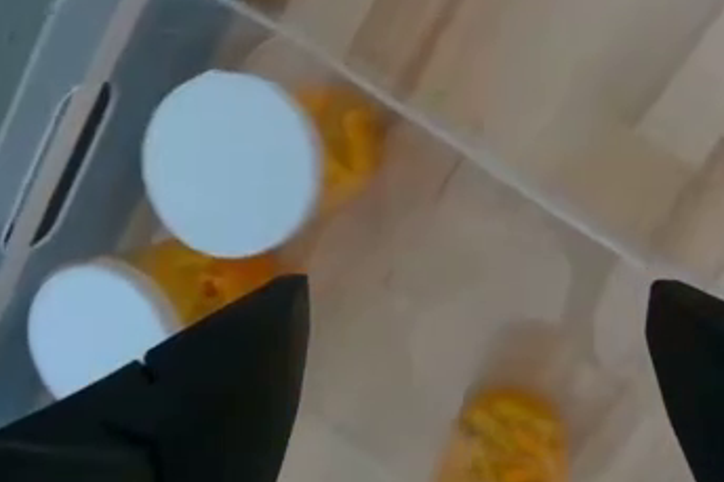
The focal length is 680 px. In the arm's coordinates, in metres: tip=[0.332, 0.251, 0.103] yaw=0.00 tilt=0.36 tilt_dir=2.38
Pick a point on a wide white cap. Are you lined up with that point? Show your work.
Wide white cap: at (99, 314)
Where the gripper would land: (555, 224)
Error right in the picture ≈ -0.100 m
Error up in the picture ≈ -0.014 m
Picture right, in the arm's axes = (cos(yaw), sin(yaw)) = (cos(0.00), sin(0.00)) = (1.000, 0.000)
Picture up, in the arm's axes = (-sin(yaw), cos(yaw)) = (0.000, 1.000)
Move = error right × picture right + error up × picture up = -0.100 × (1.000, 0.000) + (-0.014) × (0.000, 1.000) = (-0.100, -0.014) m
New position = tip + move = (0.332, 0.251) + (-0.100, -0.014) = (0.232, 0.237) m
Distance to move = √((-0.100)² + (-0.014)²) = 0.101 m
Lined up (within 0.02 m)? 0.101 ≥ 0.02, so no
